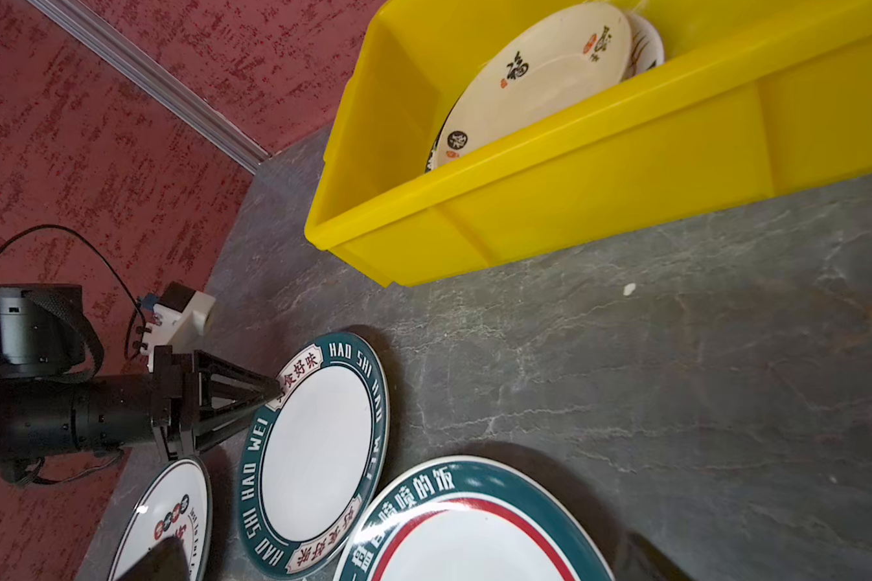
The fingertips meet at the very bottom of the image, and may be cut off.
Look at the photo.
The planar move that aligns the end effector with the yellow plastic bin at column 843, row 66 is 156mm to the right and 94mm up.
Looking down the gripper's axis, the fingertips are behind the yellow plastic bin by 111mm.
